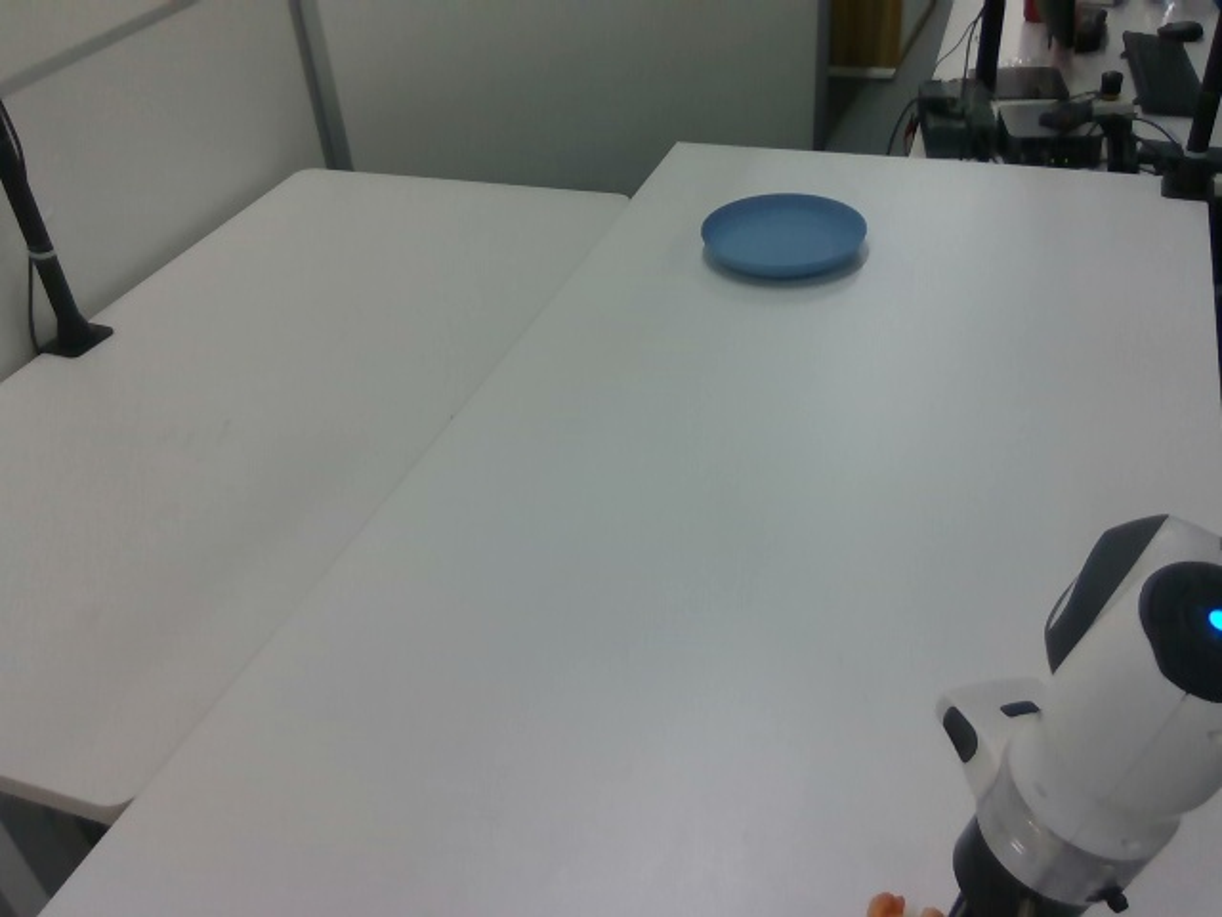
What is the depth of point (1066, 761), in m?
0.550
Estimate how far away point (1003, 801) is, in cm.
59.6
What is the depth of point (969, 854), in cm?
63.9
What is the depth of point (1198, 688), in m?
0.494
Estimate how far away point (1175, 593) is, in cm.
51.5
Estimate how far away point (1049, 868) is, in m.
0.580
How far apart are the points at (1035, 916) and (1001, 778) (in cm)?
8.1
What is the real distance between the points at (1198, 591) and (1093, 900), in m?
0.180
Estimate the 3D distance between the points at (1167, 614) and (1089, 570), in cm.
8.7
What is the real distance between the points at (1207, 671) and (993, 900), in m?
0.202
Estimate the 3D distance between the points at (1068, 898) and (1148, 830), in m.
0.064
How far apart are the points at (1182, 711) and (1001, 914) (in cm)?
18.9
